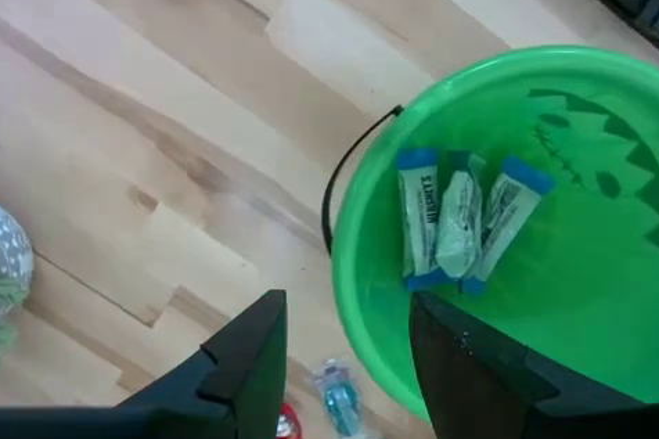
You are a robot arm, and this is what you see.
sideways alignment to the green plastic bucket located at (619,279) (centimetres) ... right by 14.7
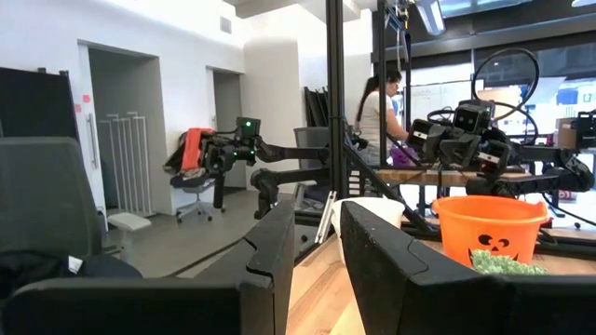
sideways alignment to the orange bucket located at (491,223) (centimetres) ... right by 27.7
